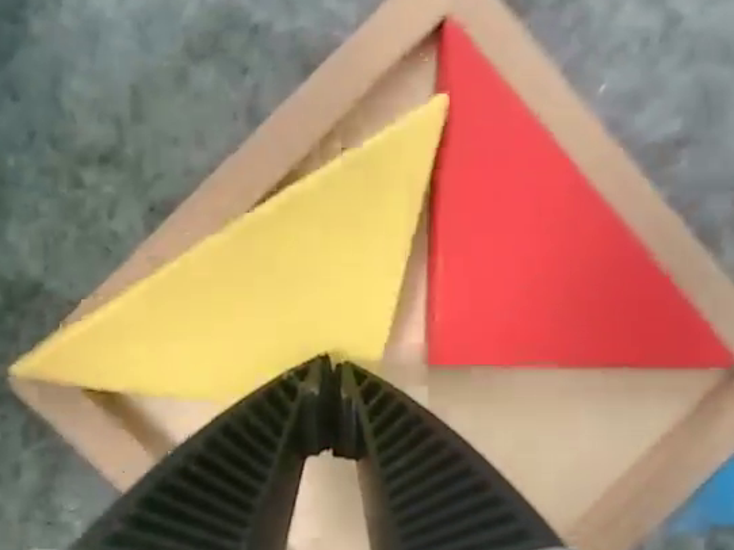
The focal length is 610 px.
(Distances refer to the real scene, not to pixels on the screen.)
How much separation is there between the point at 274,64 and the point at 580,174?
2.66 inches

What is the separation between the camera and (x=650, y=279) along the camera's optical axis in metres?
0.133

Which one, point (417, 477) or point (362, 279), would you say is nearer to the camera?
point (417, 477)

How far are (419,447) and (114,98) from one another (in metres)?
0.091

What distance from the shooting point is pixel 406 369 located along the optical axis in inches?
5.39

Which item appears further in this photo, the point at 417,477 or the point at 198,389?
the point at 198,389

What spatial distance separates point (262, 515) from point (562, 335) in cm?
7.4

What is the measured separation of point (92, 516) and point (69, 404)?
0.092 ft

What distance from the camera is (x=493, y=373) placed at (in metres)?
0.140

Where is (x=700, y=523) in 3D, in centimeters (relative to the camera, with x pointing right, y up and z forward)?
(7.6, -5.7, 14.3)

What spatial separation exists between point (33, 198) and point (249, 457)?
72mm

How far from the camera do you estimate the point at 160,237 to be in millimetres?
123

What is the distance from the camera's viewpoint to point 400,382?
0.137m

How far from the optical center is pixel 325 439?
116 millimetres

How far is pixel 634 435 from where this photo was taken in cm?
14.5

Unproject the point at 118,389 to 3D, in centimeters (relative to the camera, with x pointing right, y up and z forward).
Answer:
(-4.9, -2.3, 12.2)

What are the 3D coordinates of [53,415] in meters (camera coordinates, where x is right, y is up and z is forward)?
(-0.063, -0.028, 0.124)

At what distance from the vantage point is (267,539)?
0.300ft

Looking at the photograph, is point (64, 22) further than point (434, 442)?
Yes

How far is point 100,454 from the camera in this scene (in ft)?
0.411

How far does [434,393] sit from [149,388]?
0.199ft
